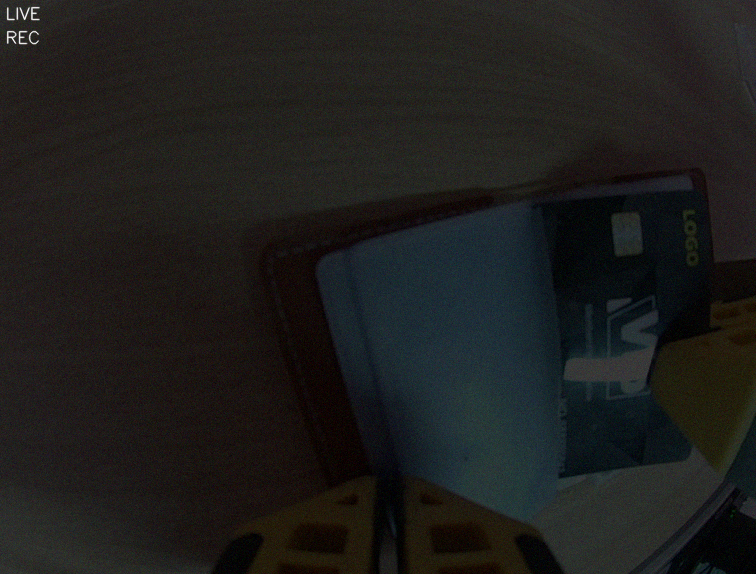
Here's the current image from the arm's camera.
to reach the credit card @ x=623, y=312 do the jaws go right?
Yes
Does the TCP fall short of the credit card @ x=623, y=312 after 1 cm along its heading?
Yes
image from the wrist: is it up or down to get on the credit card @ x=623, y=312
Shift up, then it points at the credit card @ x=623, y=312.
